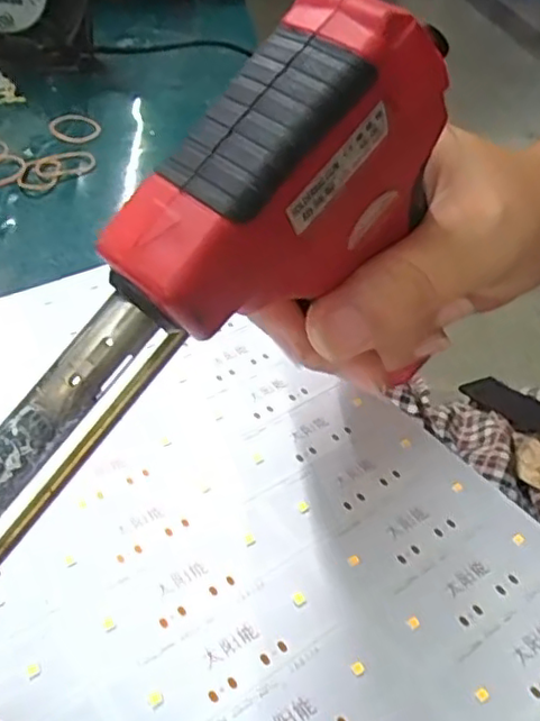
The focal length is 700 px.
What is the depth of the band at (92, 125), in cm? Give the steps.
Edges: (48, 129), (101, 129)
Actual size ~ 3.4 cm
Size in the image = 101 - 48 = 53 px
Distance from the camera = focal length * actual size / size in the image = 700 * 3.4 / 53 = 44.9 cm
